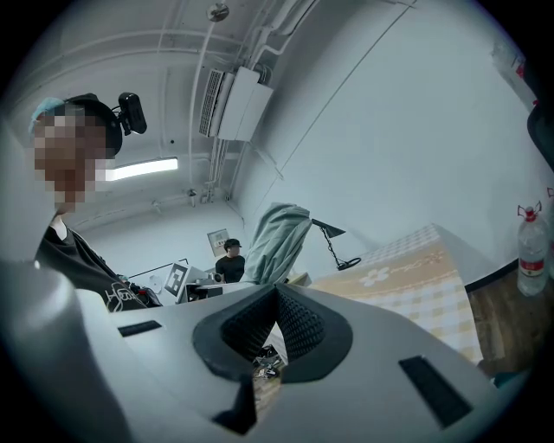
Query: Please determine whether point (209,155) is closer to the camera than point (204,114). Answer yes or no.
Result: No.
Query: Please determine whether point (200,216) is closer to the camera than point (230,199). Answer yes or no.
Result: Yes.
Query: Please determine whether point (350,144) is closer to the camera than point (157,252). Answer yes or no.
Result: Yes.
Query: Point (164,185) is how far from the camera (m)? Number only.
Result: 1.91
Query: need distance point (350,144) to point (204,114)
Report lengths in m. Number only.
Result: 1.59
Query: Find the real distance, not the image one, between point (230,199) and point (200,216). Report lengths in m. Number only.
Result: 0.81
